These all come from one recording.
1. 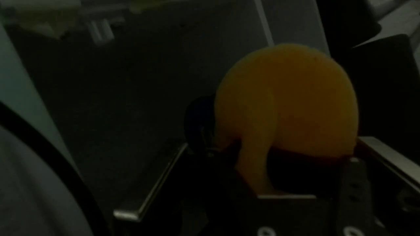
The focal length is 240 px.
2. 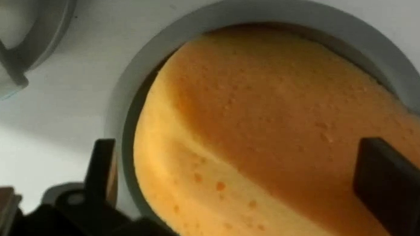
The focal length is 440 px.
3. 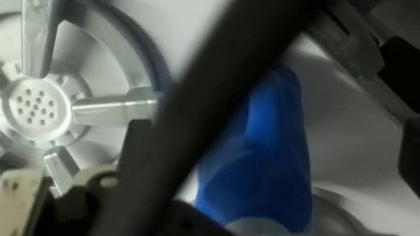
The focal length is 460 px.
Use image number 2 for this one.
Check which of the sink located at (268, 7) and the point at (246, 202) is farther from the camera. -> The sink located at (268, 7)
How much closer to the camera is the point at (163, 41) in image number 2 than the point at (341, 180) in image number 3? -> 1.9 inches
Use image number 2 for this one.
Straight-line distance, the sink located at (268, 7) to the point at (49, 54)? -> Approx. 4.4 inches
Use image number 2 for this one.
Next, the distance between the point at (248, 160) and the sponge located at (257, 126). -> Approx. 0.6 inches
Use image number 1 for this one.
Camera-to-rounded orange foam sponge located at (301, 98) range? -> Approx. 4.7 inches
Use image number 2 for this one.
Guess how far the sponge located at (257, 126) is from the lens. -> Approx. 6.7 inches
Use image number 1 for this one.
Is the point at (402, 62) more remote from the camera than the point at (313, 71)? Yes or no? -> Yes
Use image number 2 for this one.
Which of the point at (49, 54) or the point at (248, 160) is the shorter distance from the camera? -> The point at (248, 160)
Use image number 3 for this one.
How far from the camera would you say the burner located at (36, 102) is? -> Approx. 9.6 inches
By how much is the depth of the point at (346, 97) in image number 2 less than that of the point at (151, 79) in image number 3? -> 1.5 inches
